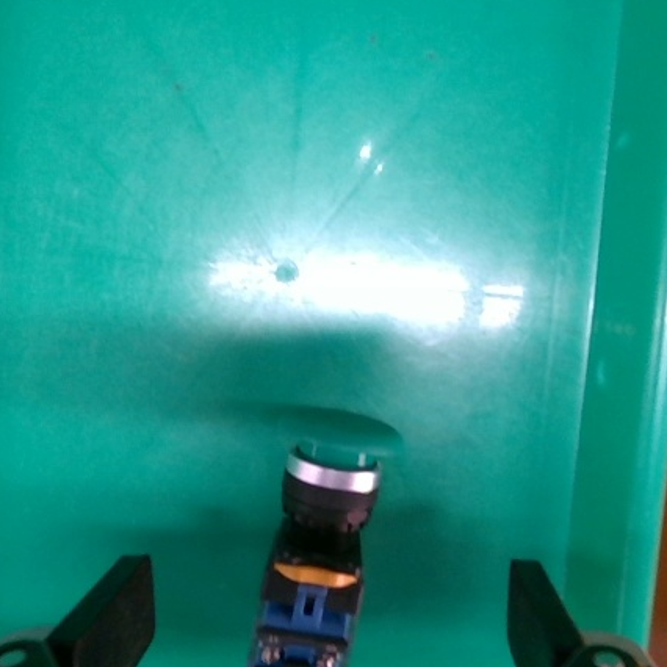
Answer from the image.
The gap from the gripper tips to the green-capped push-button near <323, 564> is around 1.3 centimeters.
